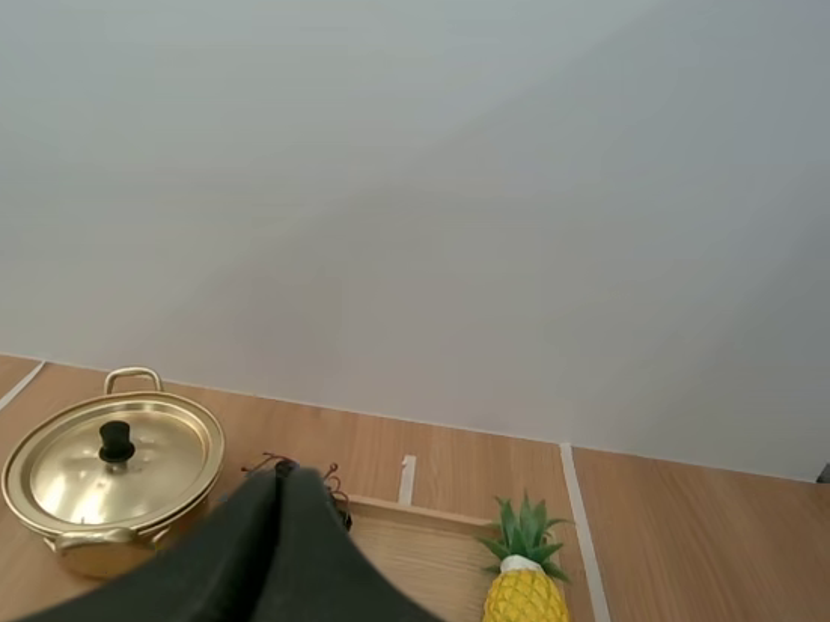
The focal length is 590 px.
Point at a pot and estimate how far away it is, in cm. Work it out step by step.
Location: (112, 476)
Edges: (42, 535), (199, 406)
Size in pixels = √((199 - 42)² + (535 - 406)²) = 203 px
Real size ≈ 16.5 cm
Depth = focal length × real size / size in pixels = 590 × 16.5 / 203 = 48.0 cm
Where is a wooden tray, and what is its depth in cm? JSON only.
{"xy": [424, 550], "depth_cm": 49.0}
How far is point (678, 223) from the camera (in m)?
0.500
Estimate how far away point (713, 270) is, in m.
0.516
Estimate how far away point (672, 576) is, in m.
0.492
